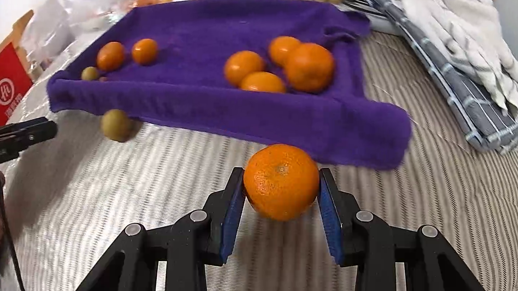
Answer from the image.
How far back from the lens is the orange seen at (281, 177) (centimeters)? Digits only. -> 10.0
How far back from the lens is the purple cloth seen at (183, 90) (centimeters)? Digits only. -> 14.6
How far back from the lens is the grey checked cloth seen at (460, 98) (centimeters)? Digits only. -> 16.5
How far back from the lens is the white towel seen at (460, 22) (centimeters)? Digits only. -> 17.7
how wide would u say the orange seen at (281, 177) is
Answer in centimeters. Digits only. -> 3.7
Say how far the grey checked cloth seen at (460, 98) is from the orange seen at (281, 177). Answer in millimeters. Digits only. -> 192
